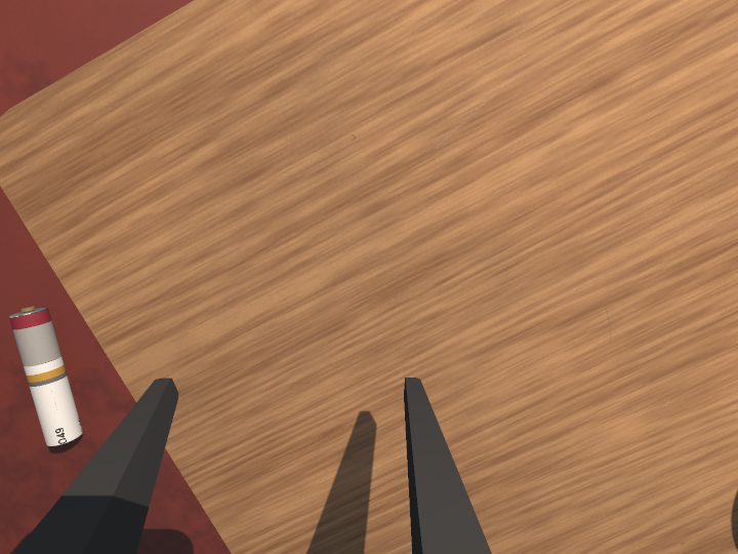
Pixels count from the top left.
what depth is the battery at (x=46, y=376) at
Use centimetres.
Roughly 15.1 cm from the viewpoint.
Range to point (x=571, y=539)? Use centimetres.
Maybe 16.8 cm.
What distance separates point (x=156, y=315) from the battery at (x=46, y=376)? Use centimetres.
Straight line: 3.8 cm.
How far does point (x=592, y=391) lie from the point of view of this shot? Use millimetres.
159 mm from the camera.
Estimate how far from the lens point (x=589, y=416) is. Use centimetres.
Around 16.1 cm.
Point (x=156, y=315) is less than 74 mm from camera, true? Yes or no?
No
